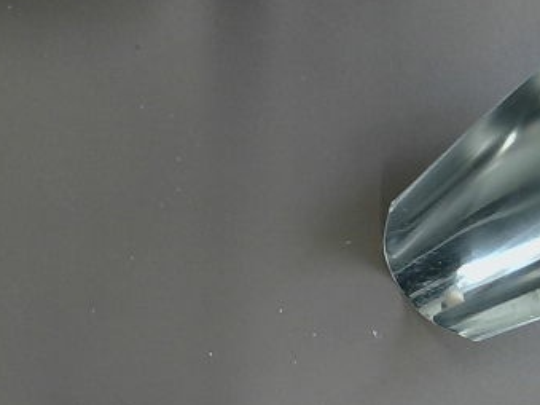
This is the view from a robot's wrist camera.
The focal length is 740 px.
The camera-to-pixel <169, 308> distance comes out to 33.5 centimetres.
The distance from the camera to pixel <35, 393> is 33.4 centimetres.
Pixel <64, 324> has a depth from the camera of 33.6 centimetres.
